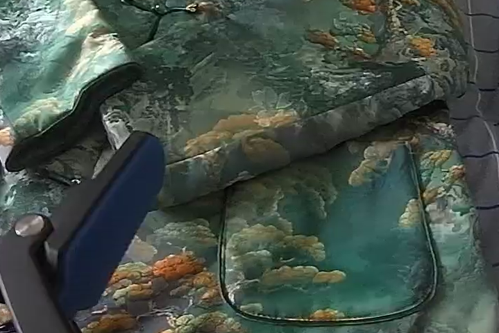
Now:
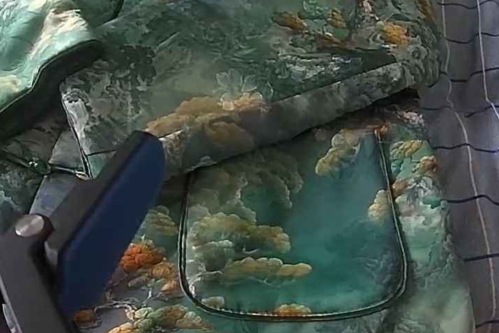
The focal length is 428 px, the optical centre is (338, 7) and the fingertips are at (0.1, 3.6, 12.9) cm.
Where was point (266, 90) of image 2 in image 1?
[300, 106]
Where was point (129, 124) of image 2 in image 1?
[169, 142]
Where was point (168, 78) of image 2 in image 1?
[205, 97]
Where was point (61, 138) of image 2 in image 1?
[102, 157]
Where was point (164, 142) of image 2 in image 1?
[202, 159]
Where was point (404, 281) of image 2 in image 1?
[434, 285]
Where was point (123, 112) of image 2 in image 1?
[162, 131]
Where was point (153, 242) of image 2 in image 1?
[193, 254]
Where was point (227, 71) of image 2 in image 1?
[263, 88]
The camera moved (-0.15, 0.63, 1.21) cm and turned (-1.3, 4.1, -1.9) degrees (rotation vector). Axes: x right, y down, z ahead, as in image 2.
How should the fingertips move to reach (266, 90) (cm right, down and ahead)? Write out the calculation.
In image 1: (300, 106)
Lens distortion: small
Without the rotation = (300, 106) rotated by (1.3, -4.1, 1.9) degrees = (266, 95)
Shift in y = 95 - 90 = 5 px, too small to triangulate
Depth by eye ~ 29.4 cm
Right of the camera ~ -5.1 cm
Down from the camera ~ 5.8 cm
From the fingertips = (right, down, depth) - fingertips = (-5.1, 5.8, 29.4) - (0.1, 3.6, 12.9) = (-5.2, 2.2, 16.5) cm
Would closing now pinch that exact spot? no
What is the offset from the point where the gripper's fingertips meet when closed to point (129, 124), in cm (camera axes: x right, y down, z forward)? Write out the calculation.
In image 1: (169, 142)
Lens distortion: too large to triangulate
Depth by eye ~ 24.3 cm
Right of the camera ~ -13.4 cm
Down from the camera ~ 7.5 cm
From the fingertips = (right, down, depth) - fingertips = (-13.4, 7.5, 24.3) - (0.1, 3.6, 12.9) = (-13.5, 3.9, 11.4) cm
Would closing now pinch that exact spot? no
